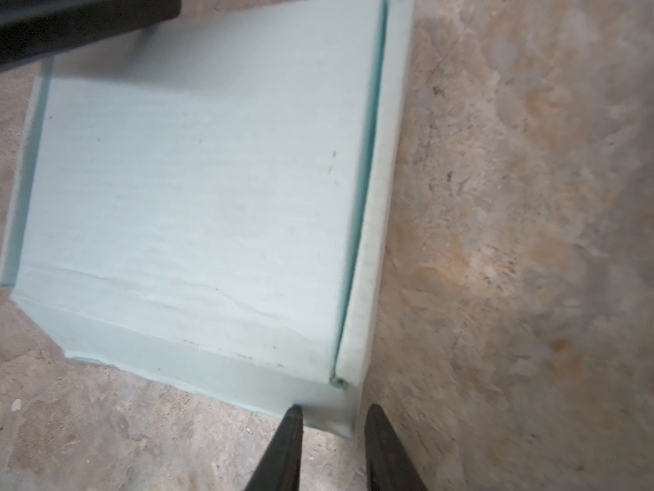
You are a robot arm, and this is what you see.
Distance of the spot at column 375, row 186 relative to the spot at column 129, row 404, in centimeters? 16.3 centimeters.
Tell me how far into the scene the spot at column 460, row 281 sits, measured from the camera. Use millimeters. 102 millimeters.
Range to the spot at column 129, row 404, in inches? 5.5 inches.
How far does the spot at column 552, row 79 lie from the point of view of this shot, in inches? 4.0 inches.
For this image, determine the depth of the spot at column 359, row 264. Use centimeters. 7.2 centimeters.
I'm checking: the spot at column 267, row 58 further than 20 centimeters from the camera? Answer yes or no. No.
